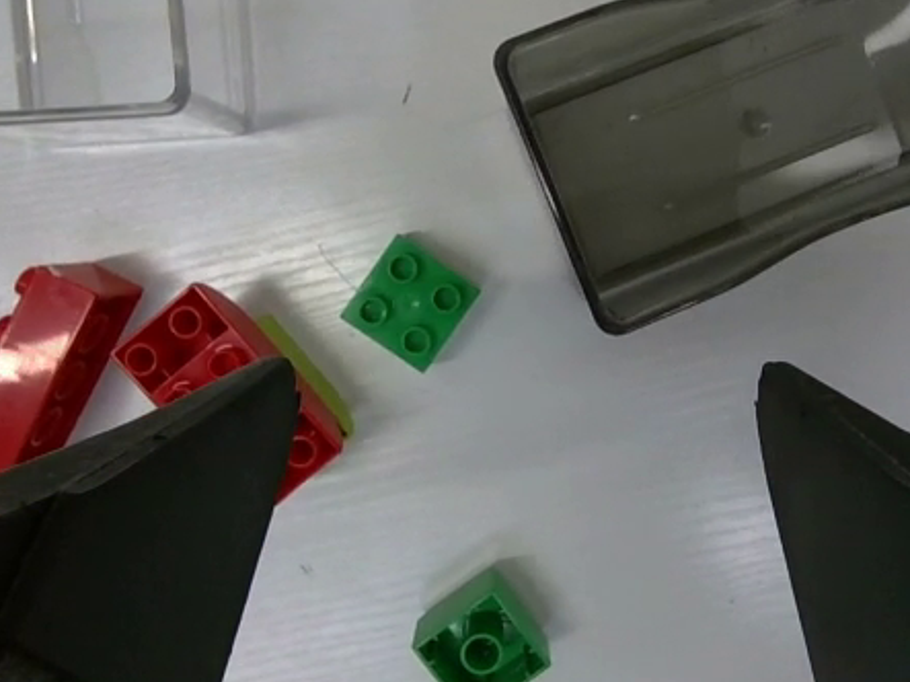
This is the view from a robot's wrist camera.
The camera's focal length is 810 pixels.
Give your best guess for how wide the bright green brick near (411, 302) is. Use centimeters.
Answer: roughly 3.1 centimetres
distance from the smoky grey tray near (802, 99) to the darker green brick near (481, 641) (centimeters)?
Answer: roughly 20.9 centimetres
